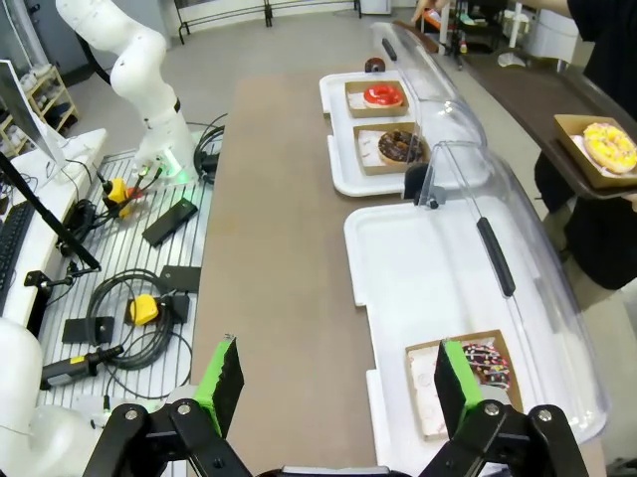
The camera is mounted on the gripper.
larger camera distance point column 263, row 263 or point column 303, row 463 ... point column 263, row 263
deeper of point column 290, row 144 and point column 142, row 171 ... point column 142, row 171
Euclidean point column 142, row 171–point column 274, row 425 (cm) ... 78.3
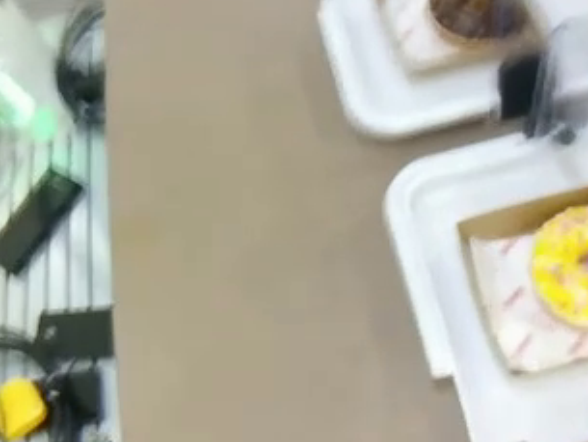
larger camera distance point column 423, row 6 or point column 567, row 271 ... point column 423, row 6
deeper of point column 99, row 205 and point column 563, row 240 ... point column 99, row 205
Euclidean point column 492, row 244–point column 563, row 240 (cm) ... 5.9
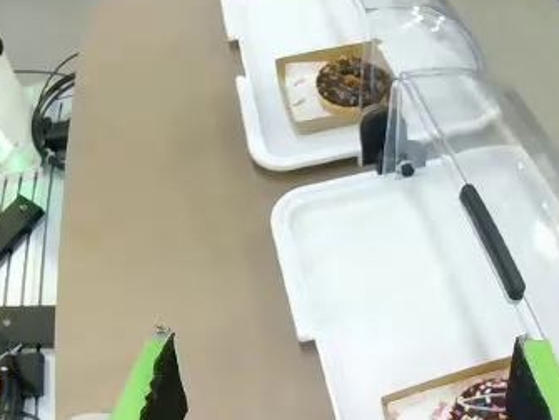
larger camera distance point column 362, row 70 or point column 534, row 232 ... point column 362, row 70
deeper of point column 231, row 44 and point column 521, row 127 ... point column 231, row 44
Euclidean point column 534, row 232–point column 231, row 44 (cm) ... 52.1
